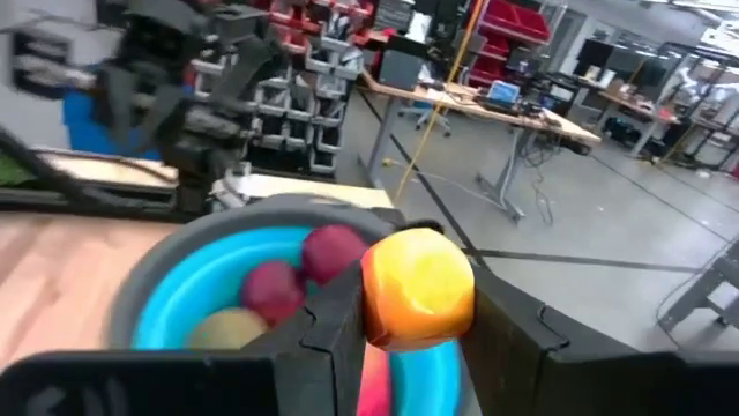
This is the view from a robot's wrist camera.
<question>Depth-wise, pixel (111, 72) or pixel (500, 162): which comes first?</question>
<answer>pixel (111, 72)</answer>
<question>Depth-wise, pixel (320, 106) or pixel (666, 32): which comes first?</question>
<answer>pixel (320, 106)</answer>
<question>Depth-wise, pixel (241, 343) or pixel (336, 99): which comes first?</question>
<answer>pixel (241, 343)</answer>
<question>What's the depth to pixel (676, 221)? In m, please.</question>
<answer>around 4.13 metres</answer>
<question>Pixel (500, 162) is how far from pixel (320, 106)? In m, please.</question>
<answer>around 2.62 metres</answer>
